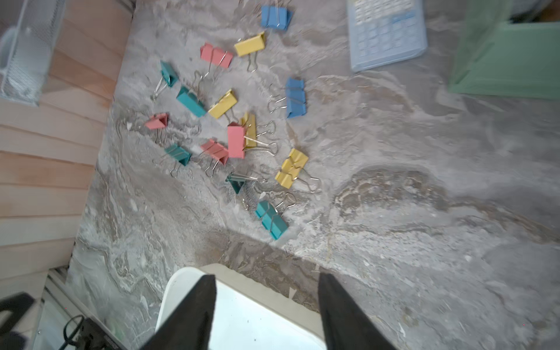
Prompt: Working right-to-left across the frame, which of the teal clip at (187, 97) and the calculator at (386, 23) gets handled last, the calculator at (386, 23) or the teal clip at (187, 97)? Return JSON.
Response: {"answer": "the teal clip"}

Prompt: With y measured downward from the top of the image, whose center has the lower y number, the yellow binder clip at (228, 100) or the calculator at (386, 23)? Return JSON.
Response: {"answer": "the calculator"}

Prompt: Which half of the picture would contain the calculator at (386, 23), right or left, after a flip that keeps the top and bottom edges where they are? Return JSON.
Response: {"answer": "left"}

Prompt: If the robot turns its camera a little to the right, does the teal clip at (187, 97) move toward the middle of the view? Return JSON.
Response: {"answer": "no"}

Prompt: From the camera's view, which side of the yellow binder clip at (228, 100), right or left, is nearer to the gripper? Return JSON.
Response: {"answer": "right"}

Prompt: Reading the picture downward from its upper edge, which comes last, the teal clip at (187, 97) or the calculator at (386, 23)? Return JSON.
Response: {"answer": "the teal clip"}

